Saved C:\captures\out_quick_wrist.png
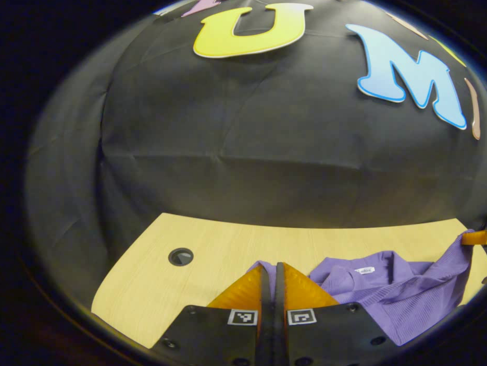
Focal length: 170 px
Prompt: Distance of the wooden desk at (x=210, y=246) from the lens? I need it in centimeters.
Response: Depth: 36.4 cm.

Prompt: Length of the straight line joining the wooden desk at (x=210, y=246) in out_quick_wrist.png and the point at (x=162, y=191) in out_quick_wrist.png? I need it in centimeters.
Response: approx 30.9 cm

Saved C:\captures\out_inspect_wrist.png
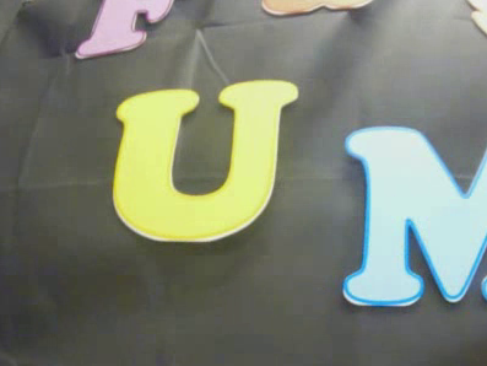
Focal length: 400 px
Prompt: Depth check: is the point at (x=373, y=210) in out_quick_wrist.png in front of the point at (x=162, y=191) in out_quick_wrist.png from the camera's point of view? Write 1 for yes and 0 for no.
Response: 1

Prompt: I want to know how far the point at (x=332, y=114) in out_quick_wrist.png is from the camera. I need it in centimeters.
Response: The depth is 31.2 cm.

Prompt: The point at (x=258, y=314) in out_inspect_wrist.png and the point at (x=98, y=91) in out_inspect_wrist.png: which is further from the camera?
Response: The point at (x=98, y=91) in out_inspect_wrist.png is the farther one.

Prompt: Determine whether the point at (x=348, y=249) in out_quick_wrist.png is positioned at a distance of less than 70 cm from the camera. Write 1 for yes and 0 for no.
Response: 1

